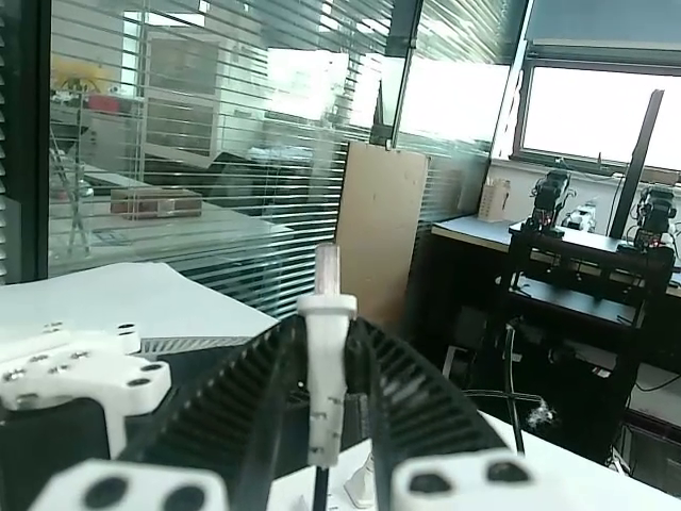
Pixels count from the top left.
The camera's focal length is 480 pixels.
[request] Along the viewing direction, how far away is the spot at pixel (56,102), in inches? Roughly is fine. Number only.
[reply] 28
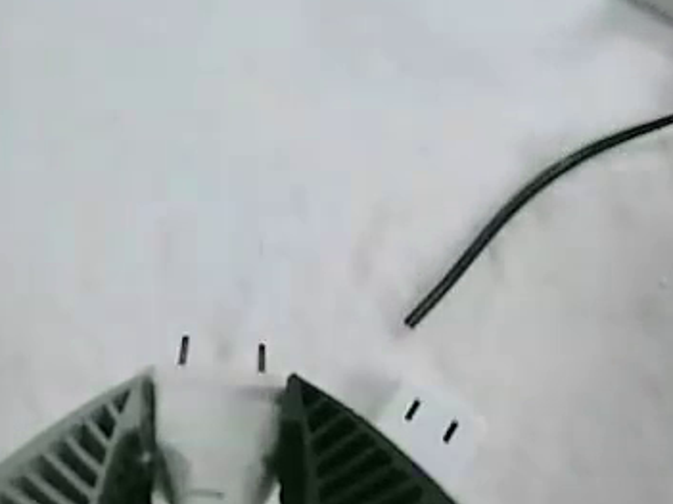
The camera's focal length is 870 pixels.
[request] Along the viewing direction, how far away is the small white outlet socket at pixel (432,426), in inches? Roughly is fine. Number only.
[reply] 10
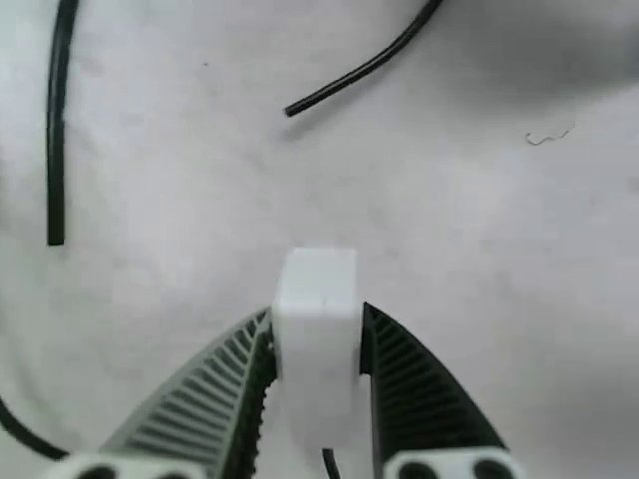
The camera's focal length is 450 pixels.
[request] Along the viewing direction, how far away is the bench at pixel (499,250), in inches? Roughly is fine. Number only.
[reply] 6
